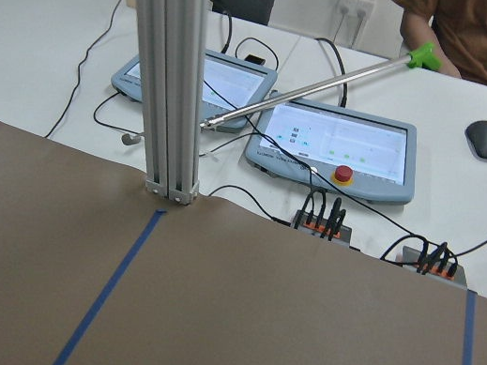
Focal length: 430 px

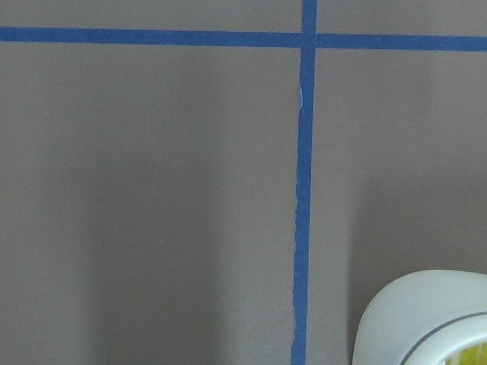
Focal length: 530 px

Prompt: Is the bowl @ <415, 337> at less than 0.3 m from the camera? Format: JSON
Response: {"answer": true}

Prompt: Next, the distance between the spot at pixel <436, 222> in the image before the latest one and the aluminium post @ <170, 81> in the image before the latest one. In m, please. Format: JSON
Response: {"answer_m": 0.535}

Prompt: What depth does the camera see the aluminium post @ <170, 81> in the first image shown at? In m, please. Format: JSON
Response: {"answer_m": 0.449}

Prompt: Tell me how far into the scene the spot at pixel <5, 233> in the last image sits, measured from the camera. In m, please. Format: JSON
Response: {"answer_m": 0.376}

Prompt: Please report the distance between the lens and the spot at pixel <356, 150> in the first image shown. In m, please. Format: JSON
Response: {"answer_m": 0.812}

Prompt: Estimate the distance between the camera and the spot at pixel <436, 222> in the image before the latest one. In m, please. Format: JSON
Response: {"answer_m": 0.753}

